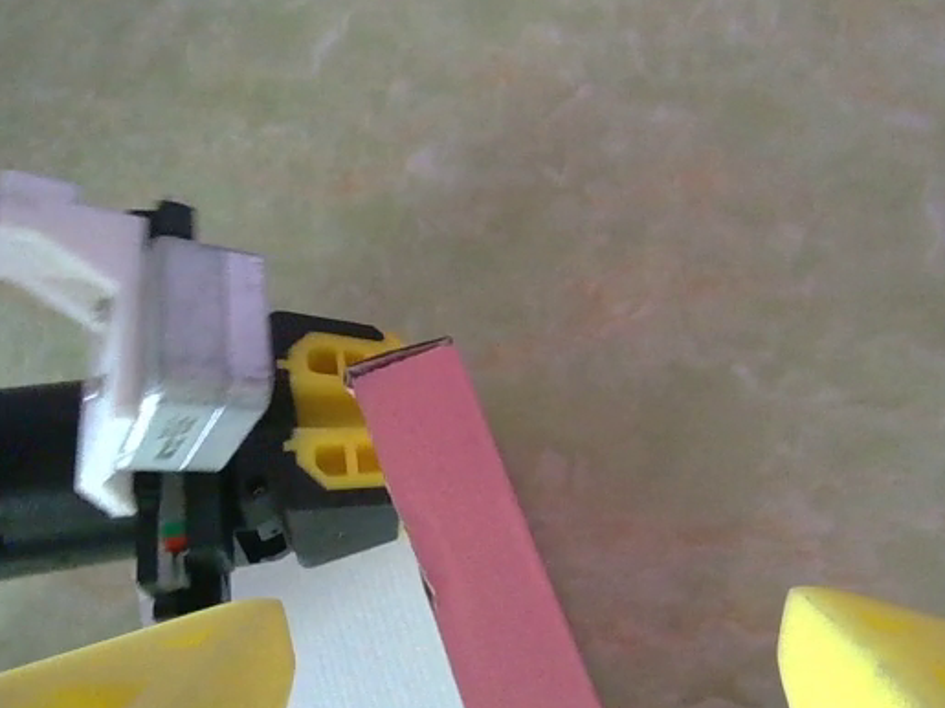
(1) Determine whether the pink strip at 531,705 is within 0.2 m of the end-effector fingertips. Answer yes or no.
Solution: Yes
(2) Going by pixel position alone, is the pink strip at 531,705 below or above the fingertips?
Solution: Below
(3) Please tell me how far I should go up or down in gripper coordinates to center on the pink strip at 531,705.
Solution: Down 0.073 m
